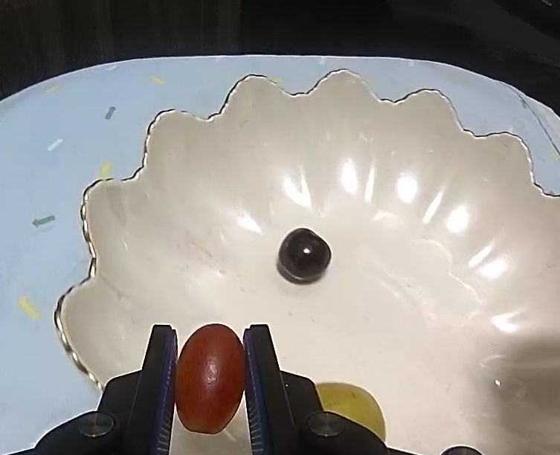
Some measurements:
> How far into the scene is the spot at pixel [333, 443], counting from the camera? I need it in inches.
2.9 inches
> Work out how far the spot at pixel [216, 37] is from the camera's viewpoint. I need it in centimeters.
71.9 centimeters
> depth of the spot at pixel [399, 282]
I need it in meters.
0.261 meters
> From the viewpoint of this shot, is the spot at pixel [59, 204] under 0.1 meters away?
no
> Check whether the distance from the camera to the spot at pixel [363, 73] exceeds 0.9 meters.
no
